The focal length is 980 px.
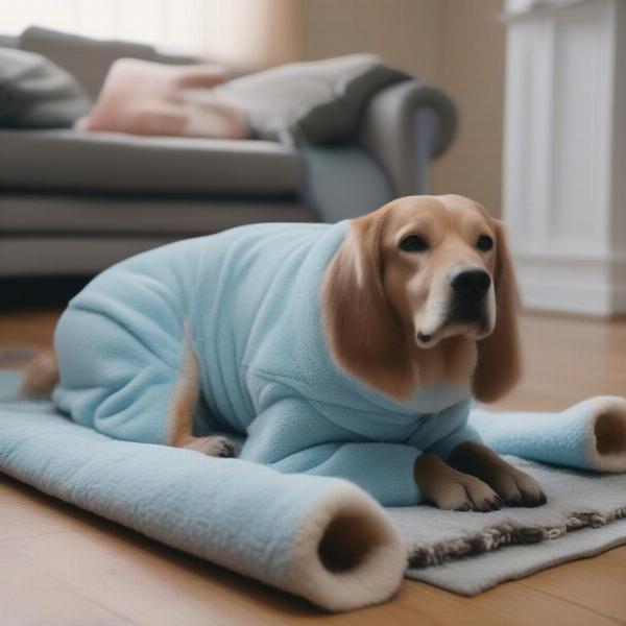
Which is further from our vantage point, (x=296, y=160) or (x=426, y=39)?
(x=426, y=39)

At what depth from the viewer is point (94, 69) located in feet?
14.1

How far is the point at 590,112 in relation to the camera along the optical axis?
12.3ft

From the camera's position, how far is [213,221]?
141 inches

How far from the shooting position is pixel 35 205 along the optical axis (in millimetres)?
3252

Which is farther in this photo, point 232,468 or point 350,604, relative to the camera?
point 232,468

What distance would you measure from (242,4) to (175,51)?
1.46 ft

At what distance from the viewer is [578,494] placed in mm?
1232

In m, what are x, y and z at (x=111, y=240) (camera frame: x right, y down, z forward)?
(-0.70, -0.25, 3.41)

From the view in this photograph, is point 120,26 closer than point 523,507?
No

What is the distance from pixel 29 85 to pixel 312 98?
40.6 inches

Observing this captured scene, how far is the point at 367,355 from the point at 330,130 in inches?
104

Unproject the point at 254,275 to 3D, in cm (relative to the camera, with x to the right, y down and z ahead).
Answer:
(-9, -6, 146)

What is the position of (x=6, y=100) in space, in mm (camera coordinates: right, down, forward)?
(-1021, -708, 3268)

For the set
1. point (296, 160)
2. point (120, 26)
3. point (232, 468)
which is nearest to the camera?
point (232, 468)

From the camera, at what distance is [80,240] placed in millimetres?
3352

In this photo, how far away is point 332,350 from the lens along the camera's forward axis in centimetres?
119

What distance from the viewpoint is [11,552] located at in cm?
103

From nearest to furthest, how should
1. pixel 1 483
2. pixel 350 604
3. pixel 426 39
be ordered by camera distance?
pixel 350 604, pixel 1 483, pixel 426 39

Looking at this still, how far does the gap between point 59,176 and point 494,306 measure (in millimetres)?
2403

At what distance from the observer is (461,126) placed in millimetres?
5566

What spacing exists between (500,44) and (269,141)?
201cm

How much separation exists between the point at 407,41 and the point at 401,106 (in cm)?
224
